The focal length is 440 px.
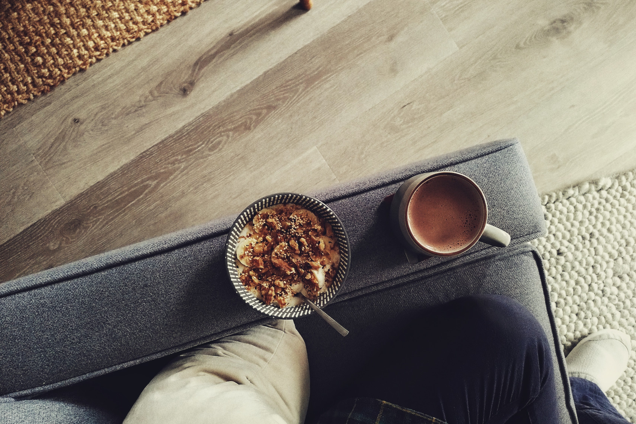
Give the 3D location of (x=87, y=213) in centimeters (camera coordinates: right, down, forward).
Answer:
(-63, 0, 119)

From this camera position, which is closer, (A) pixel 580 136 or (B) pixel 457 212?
(B) pixel 457 212

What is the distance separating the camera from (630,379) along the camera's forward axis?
4.02 ft

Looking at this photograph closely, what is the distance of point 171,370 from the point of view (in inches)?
30.7

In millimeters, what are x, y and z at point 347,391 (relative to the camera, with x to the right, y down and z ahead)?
(58, 347, 851)

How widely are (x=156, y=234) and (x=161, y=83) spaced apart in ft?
1.38

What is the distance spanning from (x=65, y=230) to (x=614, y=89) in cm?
160

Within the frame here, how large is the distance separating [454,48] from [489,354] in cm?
86

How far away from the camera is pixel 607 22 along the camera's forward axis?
1.26m

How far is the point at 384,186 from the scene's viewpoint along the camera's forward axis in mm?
784

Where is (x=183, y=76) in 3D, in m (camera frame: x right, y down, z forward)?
(-0.37, -0.38, 1.21)

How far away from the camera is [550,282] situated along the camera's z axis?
1212mm

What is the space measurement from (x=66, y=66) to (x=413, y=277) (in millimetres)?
1091

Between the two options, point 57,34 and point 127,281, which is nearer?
point 127,281

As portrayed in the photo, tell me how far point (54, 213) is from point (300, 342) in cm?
81

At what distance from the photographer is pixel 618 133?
1259 mm

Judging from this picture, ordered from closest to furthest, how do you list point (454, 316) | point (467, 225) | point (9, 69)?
1. point (467, 225)
2. point (454, 316)
3. point (9, 69)

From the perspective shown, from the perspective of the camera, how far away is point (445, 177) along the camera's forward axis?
0.68 m

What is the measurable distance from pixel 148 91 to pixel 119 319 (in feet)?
2.31

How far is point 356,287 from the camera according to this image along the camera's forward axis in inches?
30.7

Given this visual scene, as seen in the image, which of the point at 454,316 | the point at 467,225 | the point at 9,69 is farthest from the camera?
the point at 9,69

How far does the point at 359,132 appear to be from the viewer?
122 centimetres

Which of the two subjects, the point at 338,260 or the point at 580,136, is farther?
the point at 580,136
